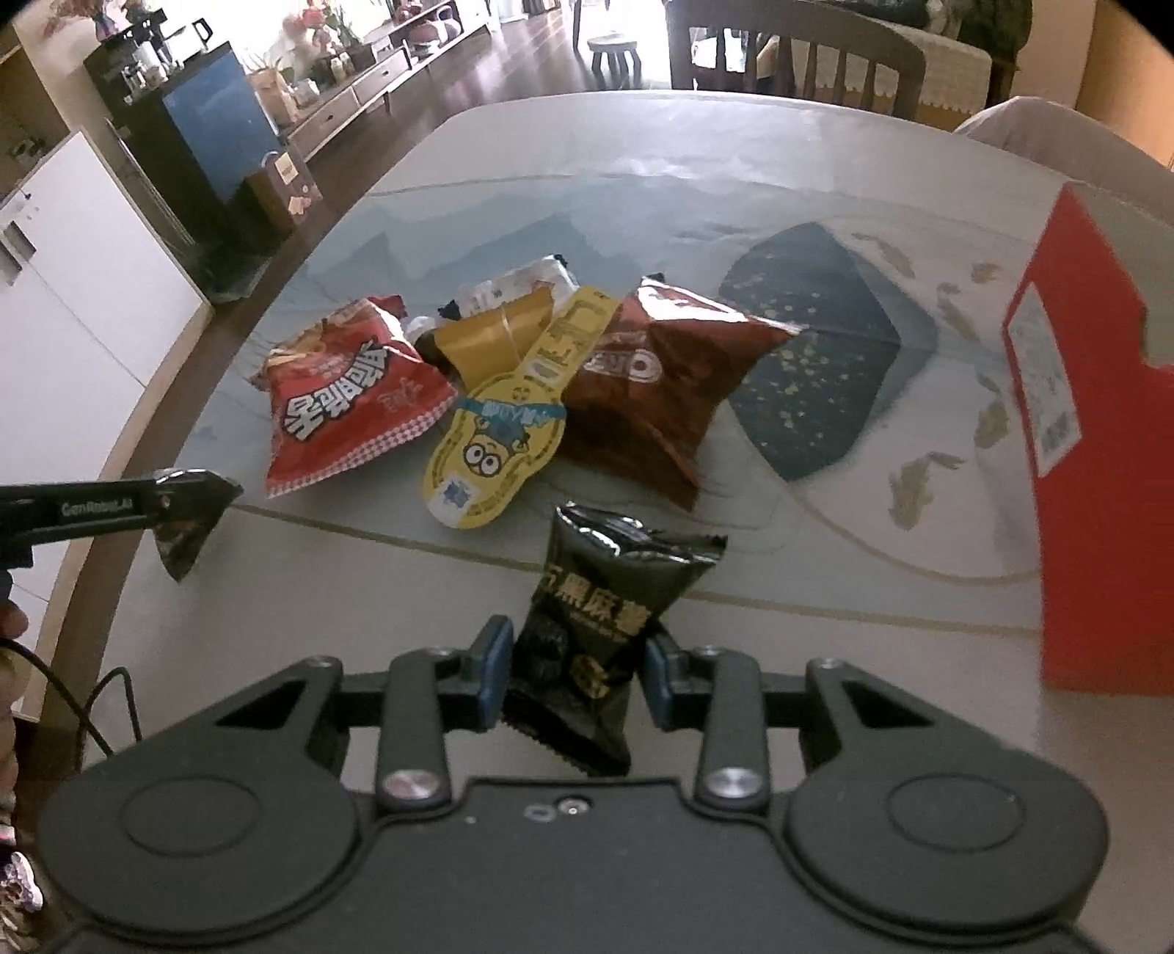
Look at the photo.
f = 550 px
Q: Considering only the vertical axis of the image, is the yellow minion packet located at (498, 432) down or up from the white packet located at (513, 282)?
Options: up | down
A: down
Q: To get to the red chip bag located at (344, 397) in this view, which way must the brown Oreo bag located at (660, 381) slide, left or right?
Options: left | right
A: left
